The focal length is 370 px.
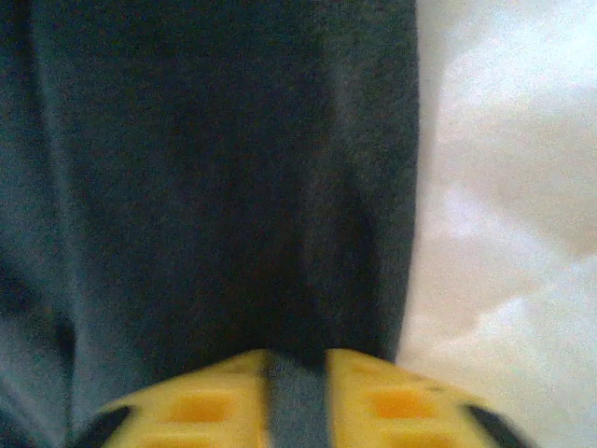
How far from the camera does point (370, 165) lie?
81mm

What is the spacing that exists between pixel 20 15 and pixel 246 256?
91mm

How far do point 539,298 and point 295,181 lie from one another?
56 mm

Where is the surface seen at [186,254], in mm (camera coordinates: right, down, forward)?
(-30, 7, 98)

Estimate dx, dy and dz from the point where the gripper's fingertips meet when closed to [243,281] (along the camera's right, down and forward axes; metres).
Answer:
(-0.015, -0.022, 0.002)

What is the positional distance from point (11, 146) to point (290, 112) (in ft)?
0.290

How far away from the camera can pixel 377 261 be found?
86 mm

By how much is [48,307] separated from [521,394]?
5.34 inches

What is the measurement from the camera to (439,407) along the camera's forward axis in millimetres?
63

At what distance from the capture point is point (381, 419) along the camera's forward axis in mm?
61

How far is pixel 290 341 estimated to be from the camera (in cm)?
9.5

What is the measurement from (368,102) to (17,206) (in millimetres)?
110

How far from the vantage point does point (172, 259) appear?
100mm

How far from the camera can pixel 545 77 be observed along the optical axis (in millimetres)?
64

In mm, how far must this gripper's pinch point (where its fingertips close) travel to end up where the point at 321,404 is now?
15

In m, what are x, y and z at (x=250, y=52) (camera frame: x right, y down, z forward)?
(-0.011, -0.040, 0.084)

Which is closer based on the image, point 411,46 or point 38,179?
point 411,46

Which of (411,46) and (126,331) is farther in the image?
(126,331)

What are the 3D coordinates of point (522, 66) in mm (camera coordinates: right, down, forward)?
(41, -29, 66)

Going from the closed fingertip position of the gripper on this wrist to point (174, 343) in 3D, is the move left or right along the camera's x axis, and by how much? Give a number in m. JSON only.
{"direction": "left", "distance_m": 0.036}

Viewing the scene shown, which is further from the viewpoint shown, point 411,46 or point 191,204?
point 191,204

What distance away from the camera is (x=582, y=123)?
0.062 metres

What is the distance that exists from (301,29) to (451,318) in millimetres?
71

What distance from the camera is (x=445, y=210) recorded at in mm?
78

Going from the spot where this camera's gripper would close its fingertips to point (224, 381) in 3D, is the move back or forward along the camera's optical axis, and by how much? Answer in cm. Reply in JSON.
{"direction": "back", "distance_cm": 2.0}
